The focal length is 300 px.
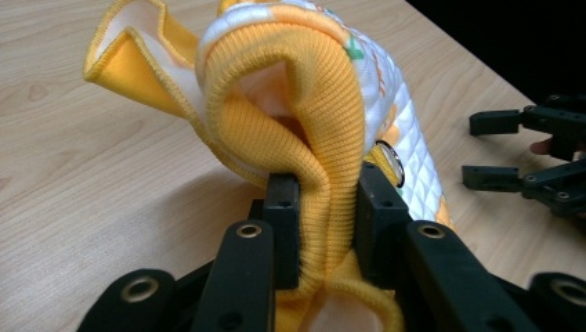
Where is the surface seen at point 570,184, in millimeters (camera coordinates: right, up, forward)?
(196, -13, 211)

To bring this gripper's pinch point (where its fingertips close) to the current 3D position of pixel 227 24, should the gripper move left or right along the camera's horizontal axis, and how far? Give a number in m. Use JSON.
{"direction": "left", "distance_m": 0.026}

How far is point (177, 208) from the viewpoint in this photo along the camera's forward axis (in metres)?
0.194

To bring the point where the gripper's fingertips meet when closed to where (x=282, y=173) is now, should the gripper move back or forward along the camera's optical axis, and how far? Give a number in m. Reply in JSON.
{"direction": "back", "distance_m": 0.021}

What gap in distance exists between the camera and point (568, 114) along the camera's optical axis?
24.6 cm

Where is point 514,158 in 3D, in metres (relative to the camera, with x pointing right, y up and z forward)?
(0.221, 0.008, 0.297)

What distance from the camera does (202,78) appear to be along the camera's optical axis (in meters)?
0.084

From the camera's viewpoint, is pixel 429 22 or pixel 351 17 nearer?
pixel 351 17

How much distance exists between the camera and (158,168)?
0.204m

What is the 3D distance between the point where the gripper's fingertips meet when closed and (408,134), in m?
0.053

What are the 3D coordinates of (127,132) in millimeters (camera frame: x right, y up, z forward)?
(-117, 24, 211)

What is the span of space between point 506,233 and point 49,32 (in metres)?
0.406

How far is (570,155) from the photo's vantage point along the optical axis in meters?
0.260

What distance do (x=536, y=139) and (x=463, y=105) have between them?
0.287 feet

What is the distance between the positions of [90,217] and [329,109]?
0.170 meters

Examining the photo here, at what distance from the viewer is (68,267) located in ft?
0.535

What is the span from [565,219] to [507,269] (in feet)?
0.328

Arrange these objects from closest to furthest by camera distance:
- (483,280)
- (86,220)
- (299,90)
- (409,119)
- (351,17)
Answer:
(483,280) < (299,90) < (409,119) < (86,220) < (351,17)

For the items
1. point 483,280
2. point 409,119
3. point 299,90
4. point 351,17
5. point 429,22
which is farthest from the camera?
point 429,22

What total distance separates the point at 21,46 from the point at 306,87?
0.265 metres

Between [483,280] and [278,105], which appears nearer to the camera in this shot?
[483,280]

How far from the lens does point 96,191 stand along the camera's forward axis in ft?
0.611

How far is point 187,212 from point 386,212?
152mm

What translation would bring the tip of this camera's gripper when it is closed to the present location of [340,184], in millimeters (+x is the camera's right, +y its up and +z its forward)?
(5, 2, -24)

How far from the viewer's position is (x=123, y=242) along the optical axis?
0.176 metres

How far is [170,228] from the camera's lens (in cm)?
18.6

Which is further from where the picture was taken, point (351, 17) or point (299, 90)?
point (351, 17)
